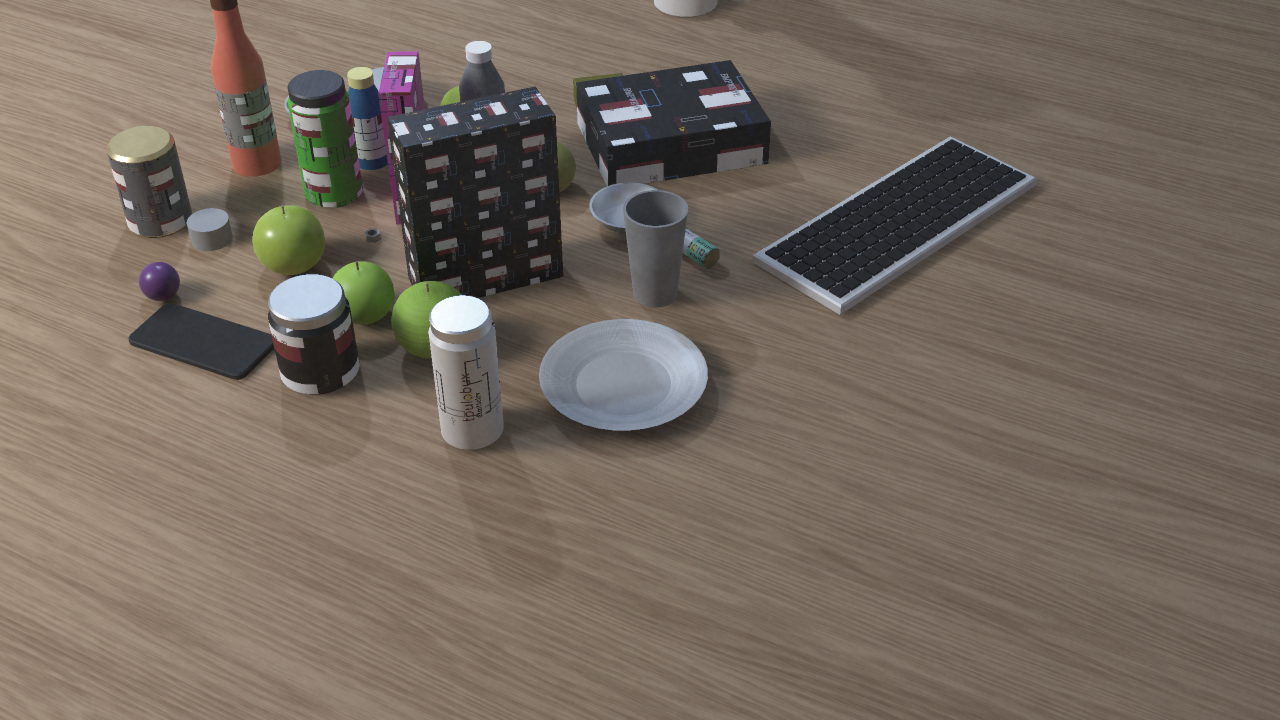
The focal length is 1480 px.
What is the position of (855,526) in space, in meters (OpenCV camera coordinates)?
(0.199, 0.154, 1.364)

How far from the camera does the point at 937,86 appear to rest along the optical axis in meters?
1.961

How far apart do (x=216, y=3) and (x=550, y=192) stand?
45.6 centimetres

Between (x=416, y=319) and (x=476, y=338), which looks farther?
(x=416, y=319)

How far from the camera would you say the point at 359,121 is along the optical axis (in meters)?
1.770

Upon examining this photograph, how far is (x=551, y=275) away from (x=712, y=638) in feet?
1.728

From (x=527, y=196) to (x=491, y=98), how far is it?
0.355ft

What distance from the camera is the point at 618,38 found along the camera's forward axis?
6.768 feet

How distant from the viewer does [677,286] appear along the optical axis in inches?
63.34

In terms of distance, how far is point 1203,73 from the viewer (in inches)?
78.09

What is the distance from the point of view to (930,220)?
5.579 ft

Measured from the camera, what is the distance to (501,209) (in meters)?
1.560

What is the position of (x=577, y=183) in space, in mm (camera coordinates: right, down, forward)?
(-76, -214, 1791)

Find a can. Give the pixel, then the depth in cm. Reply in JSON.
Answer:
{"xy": [149, 181], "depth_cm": 165.7}

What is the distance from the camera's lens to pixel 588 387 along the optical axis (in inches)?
59.23

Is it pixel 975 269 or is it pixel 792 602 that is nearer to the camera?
pixel 792 602

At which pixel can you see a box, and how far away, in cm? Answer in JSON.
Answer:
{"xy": [672, 123], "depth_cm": 177.7}

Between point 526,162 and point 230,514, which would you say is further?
point 526,162

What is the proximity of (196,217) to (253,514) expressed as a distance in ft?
1.524
